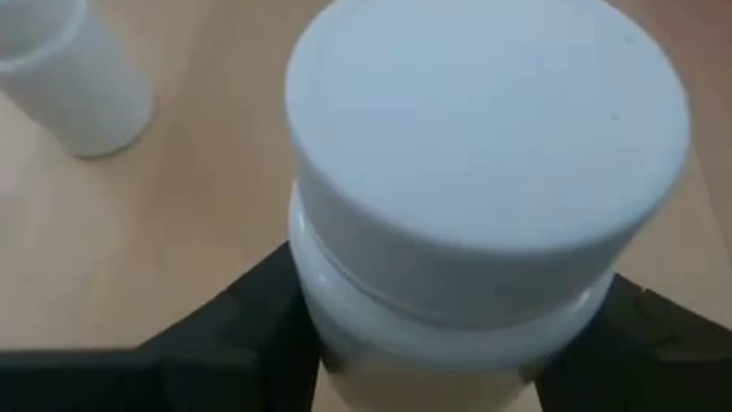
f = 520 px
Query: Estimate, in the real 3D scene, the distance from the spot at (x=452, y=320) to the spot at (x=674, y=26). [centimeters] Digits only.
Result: 19.4
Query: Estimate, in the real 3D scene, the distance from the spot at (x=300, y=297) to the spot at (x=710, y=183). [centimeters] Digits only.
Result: 14.9
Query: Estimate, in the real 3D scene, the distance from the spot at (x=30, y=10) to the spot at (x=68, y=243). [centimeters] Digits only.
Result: 7.9
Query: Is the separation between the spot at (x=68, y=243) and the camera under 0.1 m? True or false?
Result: false
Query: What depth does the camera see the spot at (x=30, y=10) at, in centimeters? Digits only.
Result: 14.7
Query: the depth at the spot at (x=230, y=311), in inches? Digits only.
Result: 2.7
